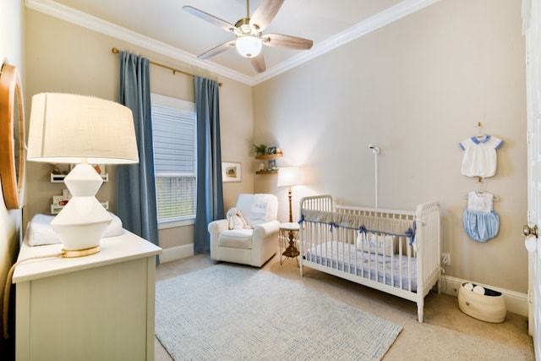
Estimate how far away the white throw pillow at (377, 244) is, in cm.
243.8
